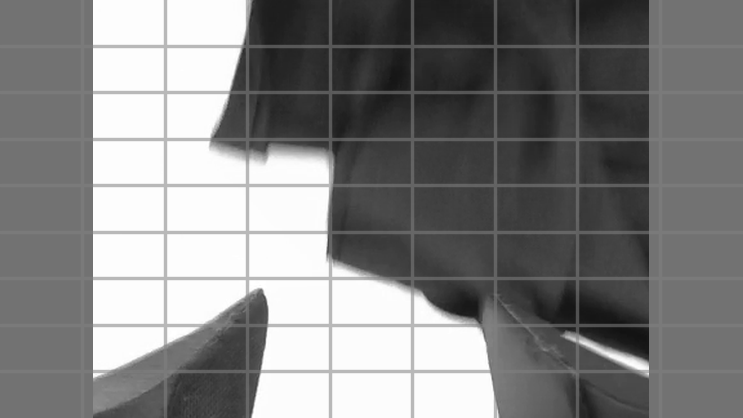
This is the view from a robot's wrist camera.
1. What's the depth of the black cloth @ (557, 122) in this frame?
8.5in
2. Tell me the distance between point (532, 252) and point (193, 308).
8.0in
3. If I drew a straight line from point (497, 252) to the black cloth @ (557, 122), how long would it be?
2.5in
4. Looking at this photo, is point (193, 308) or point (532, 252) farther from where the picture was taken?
Point (193, 308)
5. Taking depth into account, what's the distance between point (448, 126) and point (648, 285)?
5.7in
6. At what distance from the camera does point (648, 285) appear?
10.4in
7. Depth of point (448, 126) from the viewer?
8.9in
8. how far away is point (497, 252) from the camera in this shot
9.2in
